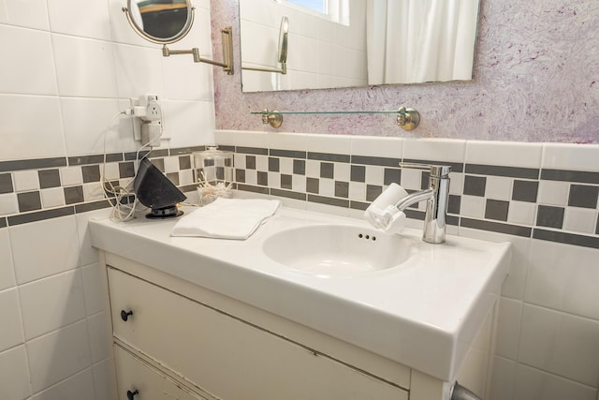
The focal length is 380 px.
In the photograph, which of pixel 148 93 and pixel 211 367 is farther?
pixel 148 93

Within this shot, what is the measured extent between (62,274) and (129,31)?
725 mm

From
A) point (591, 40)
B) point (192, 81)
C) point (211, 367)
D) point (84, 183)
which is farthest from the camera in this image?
point (192, 81)

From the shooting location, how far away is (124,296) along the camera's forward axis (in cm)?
108

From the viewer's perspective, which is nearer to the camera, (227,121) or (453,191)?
(453,191)

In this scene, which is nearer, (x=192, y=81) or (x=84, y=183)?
(x=84, y=183)

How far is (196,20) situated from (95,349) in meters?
1.11

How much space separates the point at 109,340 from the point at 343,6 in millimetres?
1211

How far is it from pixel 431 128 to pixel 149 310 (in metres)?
0.87

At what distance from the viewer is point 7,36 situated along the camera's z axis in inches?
34.9

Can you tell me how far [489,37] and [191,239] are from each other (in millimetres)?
820

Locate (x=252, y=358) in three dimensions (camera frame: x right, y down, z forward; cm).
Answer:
(-10, 33, 78)

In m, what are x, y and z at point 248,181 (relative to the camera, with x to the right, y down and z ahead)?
(-0.18, -0.07, 1.33)

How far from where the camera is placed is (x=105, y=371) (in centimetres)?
118

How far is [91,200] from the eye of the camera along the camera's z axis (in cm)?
109

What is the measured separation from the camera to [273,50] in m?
1.20

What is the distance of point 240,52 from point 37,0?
1.86 ft

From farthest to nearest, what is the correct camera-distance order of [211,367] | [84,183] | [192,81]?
[192,81] > [84,183] > [211,367]

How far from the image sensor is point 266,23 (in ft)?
3.98

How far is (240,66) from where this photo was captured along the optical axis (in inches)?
50.6

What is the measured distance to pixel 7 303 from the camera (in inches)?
37.5

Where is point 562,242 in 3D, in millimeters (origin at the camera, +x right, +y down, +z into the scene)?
(556, 89, 797)

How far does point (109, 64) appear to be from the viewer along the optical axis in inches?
42.7
